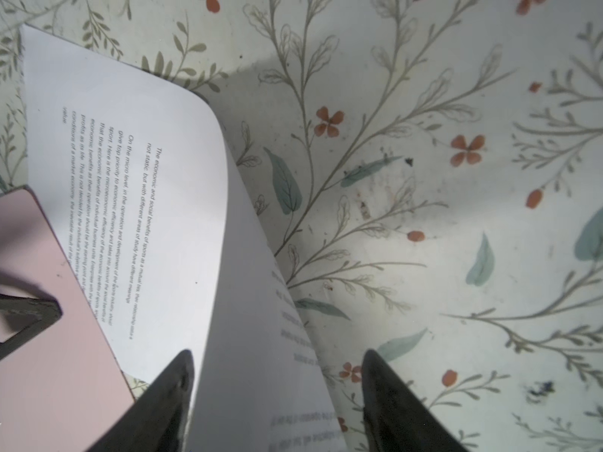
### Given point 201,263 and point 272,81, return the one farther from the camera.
Point 201,263.

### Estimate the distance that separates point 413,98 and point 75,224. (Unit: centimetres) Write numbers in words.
Twenty-two centimetres.

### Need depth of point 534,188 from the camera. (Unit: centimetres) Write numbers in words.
Twelve centimetres.

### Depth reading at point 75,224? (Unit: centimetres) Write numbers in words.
Sixteen centimetres.

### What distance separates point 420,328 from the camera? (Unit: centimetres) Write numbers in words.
Fifteen centimetres.

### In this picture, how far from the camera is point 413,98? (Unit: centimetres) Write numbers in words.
Twelve centimetres.

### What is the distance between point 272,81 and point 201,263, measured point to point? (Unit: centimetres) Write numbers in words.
Eleven centimetres.

